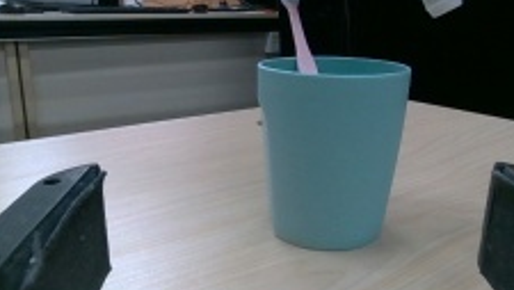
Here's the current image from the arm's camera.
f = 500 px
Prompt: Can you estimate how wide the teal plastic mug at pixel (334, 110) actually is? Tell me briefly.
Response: Approximately 0.071 meters.

